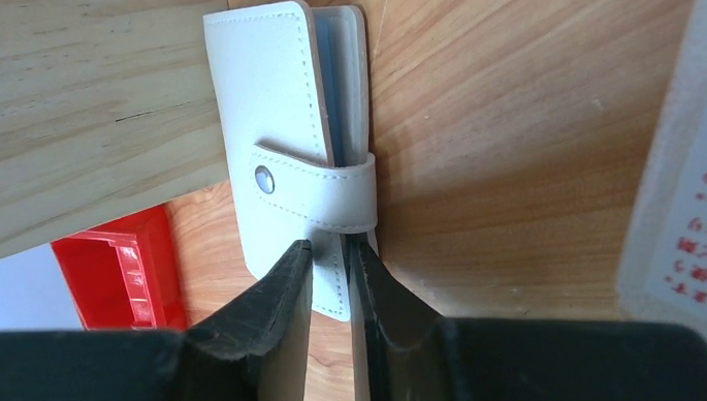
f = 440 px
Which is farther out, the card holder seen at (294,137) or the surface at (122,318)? the surface at (122,318)
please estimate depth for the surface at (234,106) ~16.3 centimeters
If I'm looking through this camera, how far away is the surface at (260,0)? ~15.7 centimeters
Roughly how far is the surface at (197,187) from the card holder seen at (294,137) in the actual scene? ~6.7 centimeters
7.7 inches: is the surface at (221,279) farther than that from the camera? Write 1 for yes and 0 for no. 1
